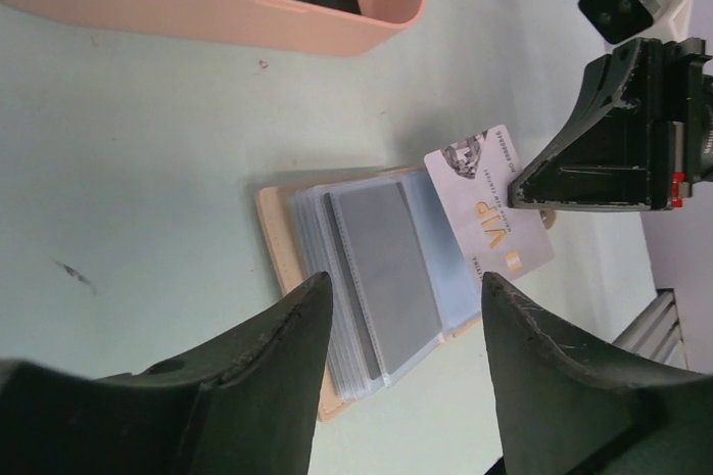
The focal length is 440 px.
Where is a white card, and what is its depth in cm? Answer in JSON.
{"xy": [500, 232], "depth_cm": 25.4}
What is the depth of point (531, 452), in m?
0.09
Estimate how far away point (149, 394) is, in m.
0.04
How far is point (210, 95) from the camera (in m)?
0.18
